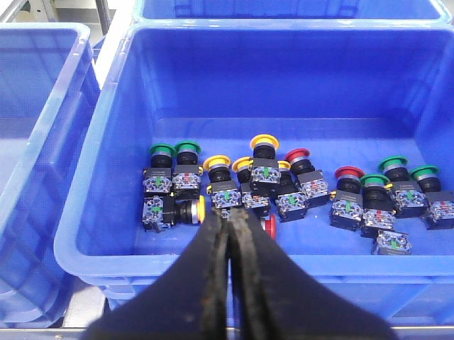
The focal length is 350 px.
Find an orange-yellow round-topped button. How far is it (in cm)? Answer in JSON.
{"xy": [260, 138], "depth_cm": 46.2}
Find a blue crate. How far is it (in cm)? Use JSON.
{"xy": [30, 209], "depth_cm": 30.5}
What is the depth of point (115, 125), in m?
0.354
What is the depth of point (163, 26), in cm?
44.0
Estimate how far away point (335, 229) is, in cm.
43.7
